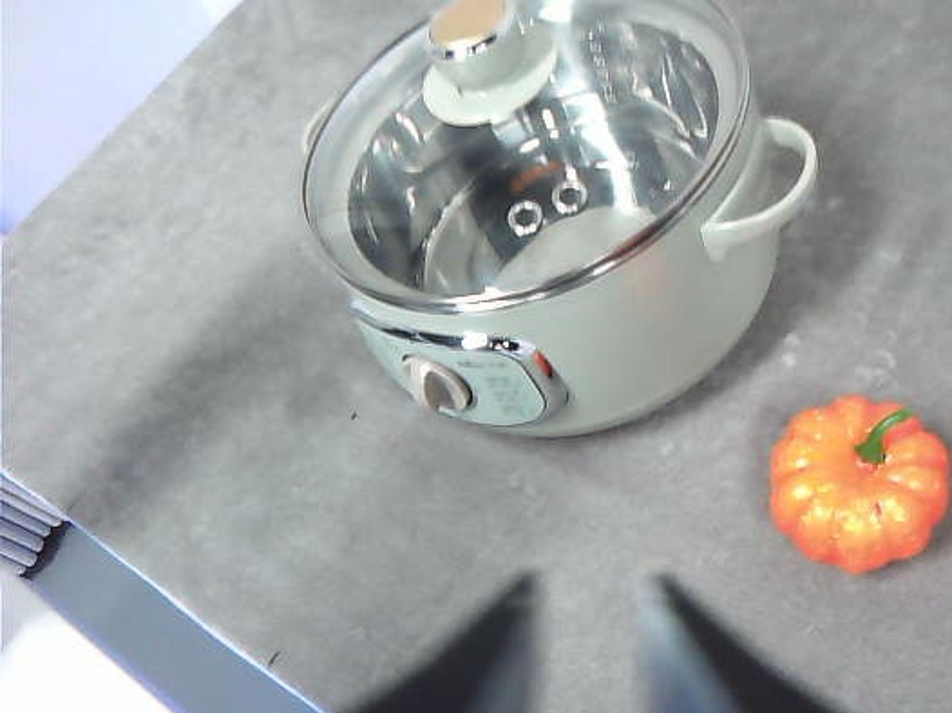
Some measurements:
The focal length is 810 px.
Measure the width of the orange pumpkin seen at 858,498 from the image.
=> 0.076 m
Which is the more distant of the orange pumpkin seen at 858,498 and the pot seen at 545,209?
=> The pot
